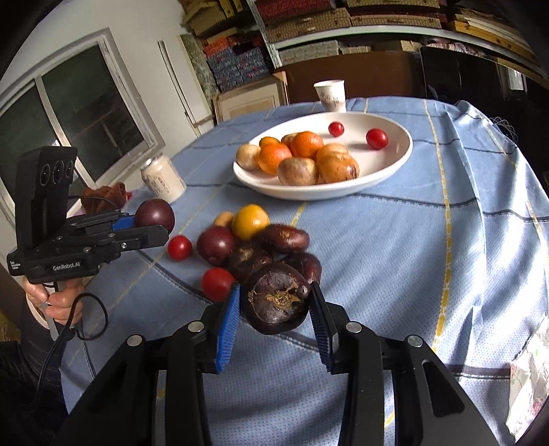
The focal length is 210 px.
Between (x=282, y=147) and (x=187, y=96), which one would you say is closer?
(x=282, y=147)

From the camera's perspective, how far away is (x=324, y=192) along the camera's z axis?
7.63 inches

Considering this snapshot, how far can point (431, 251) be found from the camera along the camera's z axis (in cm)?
14.2

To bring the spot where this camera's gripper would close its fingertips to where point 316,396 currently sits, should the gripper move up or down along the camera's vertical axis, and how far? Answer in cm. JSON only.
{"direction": "down", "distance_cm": 6.5}

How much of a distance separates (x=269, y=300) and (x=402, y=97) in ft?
1.924

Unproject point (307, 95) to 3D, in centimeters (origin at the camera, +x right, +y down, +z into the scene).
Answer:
(20.2, -88.0, 113.0)

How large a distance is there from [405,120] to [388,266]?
36.3 cm

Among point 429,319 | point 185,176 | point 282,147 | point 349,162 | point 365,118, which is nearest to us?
point 429,319

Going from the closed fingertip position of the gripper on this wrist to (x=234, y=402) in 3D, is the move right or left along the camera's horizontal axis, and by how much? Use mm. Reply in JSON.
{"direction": "left", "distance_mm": 30}

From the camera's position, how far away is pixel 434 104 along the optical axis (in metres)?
0.342

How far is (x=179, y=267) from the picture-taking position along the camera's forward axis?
228 mm

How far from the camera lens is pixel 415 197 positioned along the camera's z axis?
18.9 centimetres

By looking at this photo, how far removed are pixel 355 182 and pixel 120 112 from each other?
161.2cm

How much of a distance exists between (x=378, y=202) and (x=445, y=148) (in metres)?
0.185

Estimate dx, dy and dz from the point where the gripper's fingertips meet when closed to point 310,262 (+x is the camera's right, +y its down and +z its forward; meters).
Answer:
(0.025, -0.015, 0.026)

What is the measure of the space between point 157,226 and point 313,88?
1330 millimetres

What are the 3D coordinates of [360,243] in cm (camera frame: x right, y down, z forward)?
(7.5, 0.9, 17.6)

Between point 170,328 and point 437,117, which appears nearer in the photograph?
point 170,328

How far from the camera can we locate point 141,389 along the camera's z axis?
4.4 cm

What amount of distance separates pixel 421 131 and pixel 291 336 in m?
0.392

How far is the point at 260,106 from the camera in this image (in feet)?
4.151

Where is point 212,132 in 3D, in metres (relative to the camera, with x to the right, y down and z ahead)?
(-0.220, -0.350, 0.650)

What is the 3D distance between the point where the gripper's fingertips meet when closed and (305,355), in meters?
0.050

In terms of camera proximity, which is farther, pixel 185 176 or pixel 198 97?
pixel 198 97

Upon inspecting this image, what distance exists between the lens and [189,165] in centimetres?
48.0

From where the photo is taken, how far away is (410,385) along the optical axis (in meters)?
0.046

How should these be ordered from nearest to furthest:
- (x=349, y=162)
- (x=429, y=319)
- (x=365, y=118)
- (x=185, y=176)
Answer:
(x=429, y=319) → (x=349, y=162) → (x=365, y=118) → (x=185, y=176)
